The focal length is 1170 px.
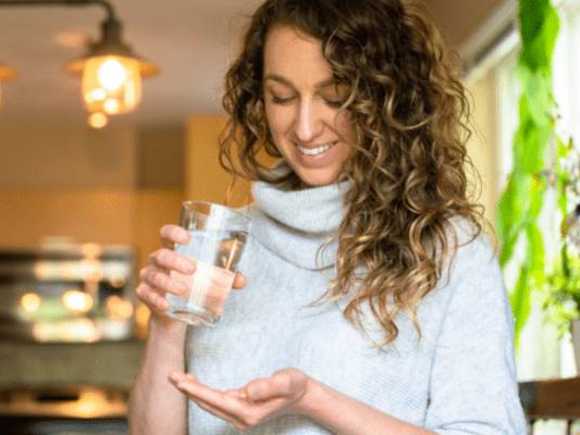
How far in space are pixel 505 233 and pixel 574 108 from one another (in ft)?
2.57

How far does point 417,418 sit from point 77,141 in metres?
6.08

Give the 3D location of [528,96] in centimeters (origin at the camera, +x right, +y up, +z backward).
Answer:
(49, 25, -244)

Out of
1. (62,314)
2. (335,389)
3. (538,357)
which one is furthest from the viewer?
(62,314)

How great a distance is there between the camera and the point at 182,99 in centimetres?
645

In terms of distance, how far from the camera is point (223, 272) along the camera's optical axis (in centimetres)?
121

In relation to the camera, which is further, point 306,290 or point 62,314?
point 62,314

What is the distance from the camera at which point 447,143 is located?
136cm

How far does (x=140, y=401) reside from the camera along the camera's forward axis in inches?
53.0

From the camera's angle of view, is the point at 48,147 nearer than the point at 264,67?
No

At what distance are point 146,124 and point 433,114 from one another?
5.88m

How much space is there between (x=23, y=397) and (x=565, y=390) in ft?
18.7

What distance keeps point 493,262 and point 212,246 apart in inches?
12.4

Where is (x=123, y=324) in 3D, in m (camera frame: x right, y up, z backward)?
(-1.00, -0.64, -6.96)

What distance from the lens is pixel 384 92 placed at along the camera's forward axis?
1336mm

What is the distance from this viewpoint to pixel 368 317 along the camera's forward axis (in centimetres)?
128

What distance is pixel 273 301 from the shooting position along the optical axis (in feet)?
4.50

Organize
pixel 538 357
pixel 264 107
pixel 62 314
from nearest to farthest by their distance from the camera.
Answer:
pixel 264 107 < pixel 538 357 < pixel 62 314

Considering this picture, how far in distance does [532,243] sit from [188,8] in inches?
98.9

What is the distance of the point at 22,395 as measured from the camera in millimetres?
6923

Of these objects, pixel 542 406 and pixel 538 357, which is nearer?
pixel 542 406

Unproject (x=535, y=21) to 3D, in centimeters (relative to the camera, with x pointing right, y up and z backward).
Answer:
(49, 39, -235)

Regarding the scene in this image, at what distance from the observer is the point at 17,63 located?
5.68 meters
